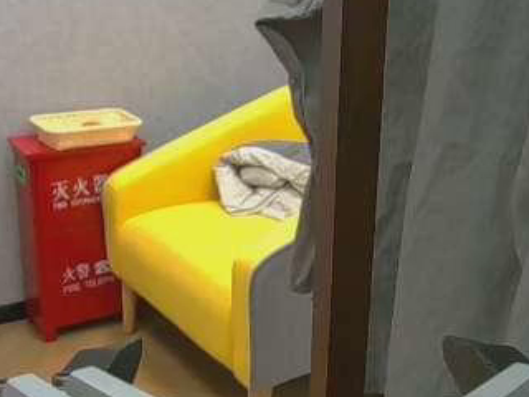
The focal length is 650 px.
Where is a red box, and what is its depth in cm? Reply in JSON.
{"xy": [71, 286], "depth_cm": 189.9}
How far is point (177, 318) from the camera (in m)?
1.579
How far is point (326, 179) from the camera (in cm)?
49.0
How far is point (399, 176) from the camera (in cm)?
48.8
